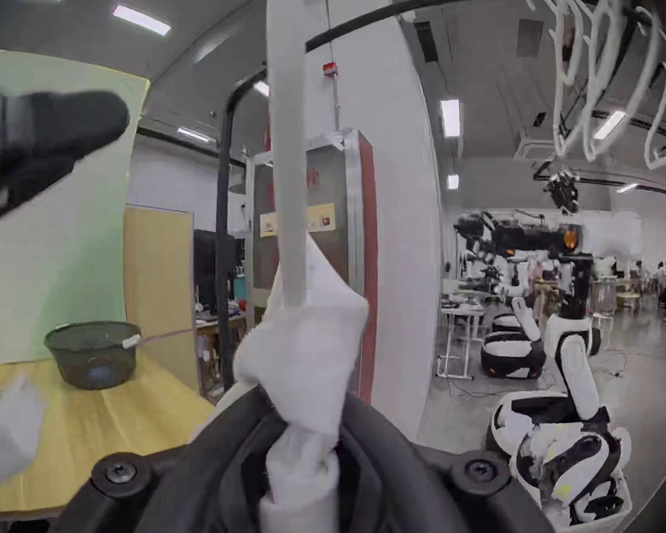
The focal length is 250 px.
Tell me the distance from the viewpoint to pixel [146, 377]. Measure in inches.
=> Approximately 24.9 inches.
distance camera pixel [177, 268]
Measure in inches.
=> Approximately 44.8 inches.
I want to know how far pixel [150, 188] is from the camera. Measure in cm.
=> Approximately 403.8 centimetres.
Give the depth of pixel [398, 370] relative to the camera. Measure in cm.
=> Approximately 114.3 centimetres.
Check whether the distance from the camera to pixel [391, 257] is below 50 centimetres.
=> No.
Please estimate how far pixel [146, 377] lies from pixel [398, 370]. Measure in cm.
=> Approximately 109.2 centimetres.
